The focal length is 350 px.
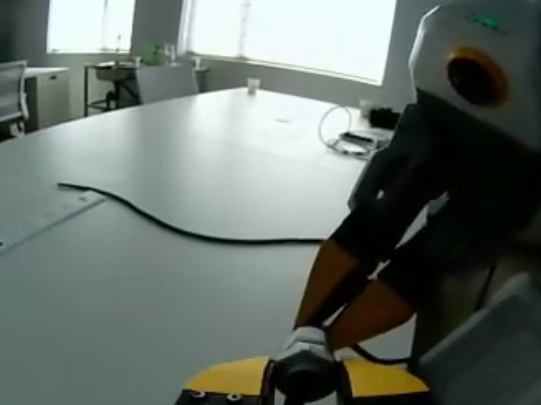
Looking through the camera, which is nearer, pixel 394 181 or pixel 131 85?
pixel 394 181

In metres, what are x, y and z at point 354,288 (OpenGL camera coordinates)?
(0.039, -0.041, -0.158)

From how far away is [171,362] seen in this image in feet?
1.066

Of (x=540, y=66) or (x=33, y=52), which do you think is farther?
(x=33, y=52)

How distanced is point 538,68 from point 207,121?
1238 mm

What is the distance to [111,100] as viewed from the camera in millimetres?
3166

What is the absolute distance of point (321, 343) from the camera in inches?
4.60

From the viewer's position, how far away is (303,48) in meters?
2.448

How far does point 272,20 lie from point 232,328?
2.599m

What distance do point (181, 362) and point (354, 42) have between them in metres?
2.437

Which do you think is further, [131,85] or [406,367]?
[131,85]

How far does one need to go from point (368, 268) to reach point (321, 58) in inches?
99.64

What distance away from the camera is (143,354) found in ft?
1.076

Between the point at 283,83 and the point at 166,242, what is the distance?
2.269 m

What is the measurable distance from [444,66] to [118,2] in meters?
3.981

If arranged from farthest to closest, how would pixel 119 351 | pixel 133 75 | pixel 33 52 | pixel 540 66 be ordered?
pixel 33 52 > pixel 133 75 > pixel 119 351 > pixel 540 66

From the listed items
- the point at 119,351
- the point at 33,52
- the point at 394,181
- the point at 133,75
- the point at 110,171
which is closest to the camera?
the point at 394,181

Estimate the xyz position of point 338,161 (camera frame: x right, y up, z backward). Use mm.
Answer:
(195, 120, -993)

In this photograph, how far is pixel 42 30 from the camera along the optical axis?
3727mm

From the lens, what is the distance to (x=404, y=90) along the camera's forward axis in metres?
2.171

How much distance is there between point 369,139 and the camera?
1265mm

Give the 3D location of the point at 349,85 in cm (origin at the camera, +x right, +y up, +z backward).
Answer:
(55.2, 83.7, -234.3)

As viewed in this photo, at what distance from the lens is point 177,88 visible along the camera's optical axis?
1.726 metres
